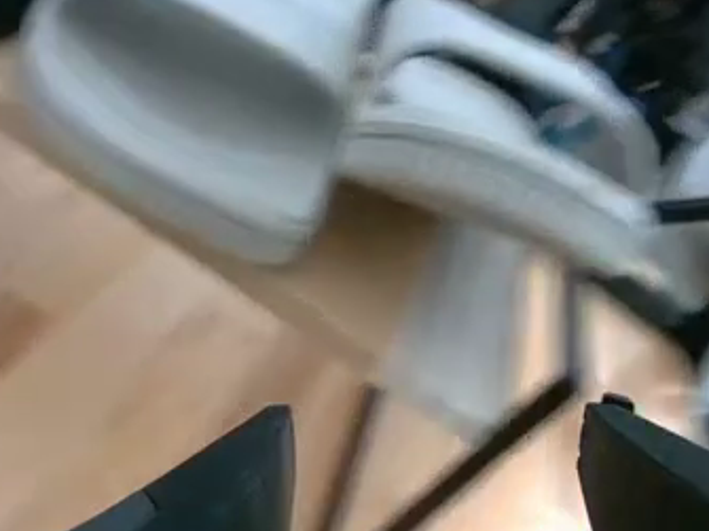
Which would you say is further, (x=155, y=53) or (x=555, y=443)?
(x=555, y=443)

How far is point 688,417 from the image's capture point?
68.9 centimetres

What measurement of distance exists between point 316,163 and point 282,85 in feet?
0.083

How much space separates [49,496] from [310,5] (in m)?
0.217

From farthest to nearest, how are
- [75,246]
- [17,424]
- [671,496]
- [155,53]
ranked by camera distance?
1. [75,246]
2. [17,424]
3. [155,53]
4. [671,496]

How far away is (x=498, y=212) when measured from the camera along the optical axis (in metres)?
0.176

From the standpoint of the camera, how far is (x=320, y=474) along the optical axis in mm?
367

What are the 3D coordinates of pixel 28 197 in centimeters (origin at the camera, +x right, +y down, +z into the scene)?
(-18.7, -3.8, 40.3)

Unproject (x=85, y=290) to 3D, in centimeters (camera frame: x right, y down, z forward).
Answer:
(-14.4, 1.4, 37.4)

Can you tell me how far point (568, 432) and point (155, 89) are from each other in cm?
44.6

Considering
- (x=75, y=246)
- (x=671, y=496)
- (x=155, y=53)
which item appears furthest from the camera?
(x=75, y=246)

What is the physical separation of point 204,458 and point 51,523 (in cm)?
23.2

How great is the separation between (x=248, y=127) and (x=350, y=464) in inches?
9.17

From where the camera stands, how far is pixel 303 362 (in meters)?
0.427

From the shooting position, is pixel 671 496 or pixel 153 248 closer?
pixel 671 496

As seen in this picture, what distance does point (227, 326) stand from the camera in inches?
16.32

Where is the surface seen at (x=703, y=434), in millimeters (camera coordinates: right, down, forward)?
(361, 174, 680)

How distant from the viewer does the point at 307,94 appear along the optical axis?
0.211 m

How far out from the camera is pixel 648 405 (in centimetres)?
65.5

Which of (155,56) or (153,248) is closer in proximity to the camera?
(155,56)

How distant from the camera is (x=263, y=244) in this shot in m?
0.197

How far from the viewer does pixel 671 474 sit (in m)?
0.075

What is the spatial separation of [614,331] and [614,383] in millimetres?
111
